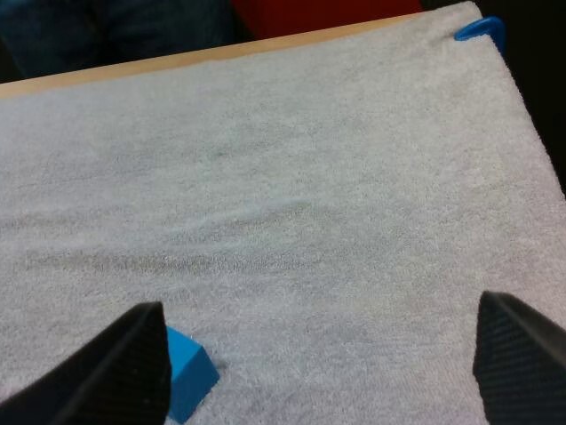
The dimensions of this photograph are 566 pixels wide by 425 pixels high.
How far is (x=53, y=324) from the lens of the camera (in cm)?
41.8

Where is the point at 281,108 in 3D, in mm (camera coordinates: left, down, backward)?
(2, -106, -558)

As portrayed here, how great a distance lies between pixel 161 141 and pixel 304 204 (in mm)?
190

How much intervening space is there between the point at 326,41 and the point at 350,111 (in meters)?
0.139

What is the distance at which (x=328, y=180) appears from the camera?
0.469 meters

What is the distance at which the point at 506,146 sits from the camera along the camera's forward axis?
1.489 feet

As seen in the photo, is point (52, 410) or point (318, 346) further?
point (318, 346)

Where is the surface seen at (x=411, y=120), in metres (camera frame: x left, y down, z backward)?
(-0.119, -0.085, -0.503)

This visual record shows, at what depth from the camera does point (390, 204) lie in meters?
0.435

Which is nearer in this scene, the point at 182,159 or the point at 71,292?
the point at 71,292

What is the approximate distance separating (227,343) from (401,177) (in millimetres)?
199

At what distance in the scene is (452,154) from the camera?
46.0cm

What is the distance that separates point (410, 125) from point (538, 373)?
0.432 meters

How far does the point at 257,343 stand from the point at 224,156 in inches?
8.45

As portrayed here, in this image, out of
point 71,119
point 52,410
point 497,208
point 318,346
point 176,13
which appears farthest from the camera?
point 176,13

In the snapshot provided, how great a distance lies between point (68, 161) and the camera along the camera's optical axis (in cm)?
57.0

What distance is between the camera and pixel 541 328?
90 mm

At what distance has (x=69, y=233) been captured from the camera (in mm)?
489

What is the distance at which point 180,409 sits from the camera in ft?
1.083

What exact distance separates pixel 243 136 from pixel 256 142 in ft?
0.061

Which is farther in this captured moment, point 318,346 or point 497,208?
point 497,208

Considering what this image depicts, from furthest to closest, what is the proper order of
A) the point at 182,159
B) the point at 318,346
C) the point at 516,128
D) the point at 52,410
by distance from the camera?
the point at 182,159 > the point at 516,128 > the point at 318,346 > the point at 52,410

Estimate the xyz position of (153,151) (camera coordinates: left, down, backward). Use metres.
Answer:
(0.131, -0.062, -0.552)
